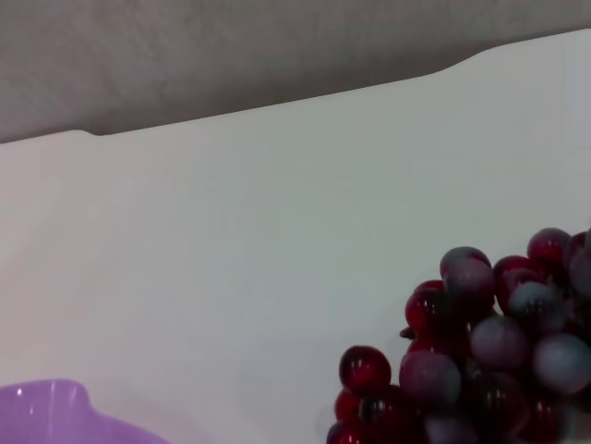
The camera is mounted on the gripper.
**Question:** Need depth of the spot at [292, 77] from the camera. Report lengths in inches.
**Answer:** 19.3 in

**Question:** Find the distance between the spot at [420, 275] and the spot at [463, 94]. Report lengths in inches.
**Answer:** 6.8 in

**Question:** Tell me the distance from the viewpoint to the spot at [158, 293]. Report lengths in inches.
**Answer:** 13.0 in

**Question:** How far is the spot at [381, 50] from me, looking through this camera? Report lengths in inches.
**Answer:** 18.1 in

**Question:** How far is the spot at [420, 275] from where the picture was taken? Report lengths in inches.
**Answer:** 11.0 in

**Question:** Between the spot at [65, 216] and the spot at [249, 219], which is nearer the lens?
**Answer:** The spot at [249, 219]

